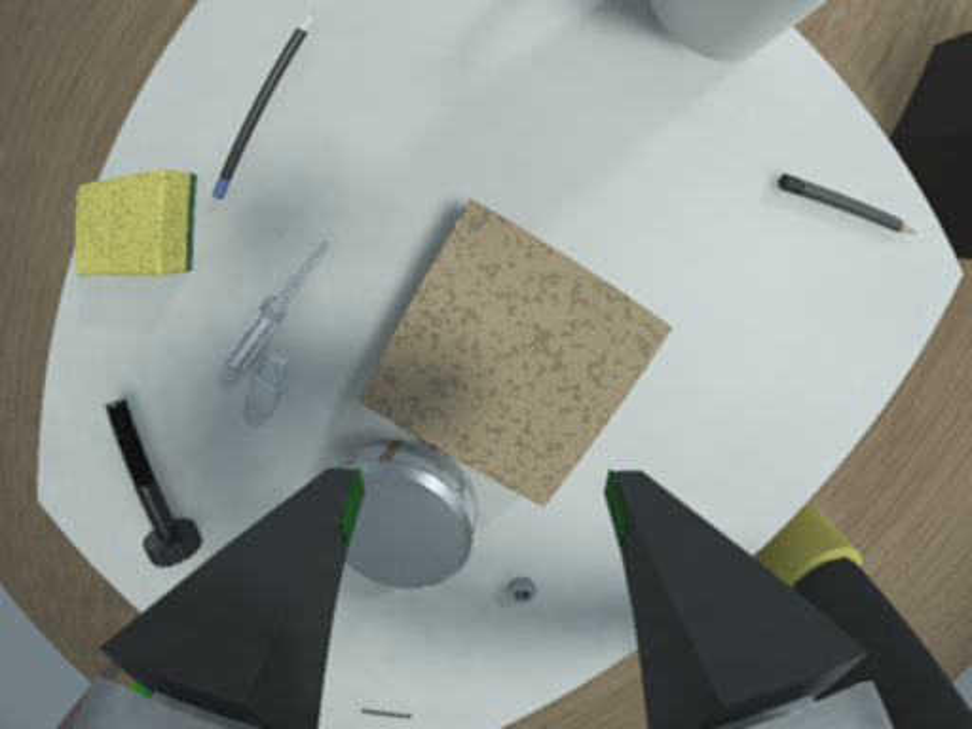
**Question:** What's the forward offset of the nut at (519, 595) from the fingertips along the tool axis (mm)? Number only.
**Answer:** 79

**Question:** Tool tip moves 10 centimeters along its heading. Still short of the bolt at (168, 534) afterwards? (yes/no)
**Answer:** no

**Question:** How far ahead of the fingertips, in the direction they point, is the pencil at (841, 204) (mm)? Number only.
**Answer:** 118

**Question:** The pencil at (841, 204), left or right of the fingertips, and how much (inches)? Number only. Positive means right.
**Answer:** 8

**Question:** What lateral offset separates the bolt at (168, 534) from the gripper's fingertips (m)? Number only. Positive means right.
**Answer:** -0.23

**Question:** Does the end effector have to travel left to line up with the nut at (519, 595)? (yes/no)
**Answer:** no

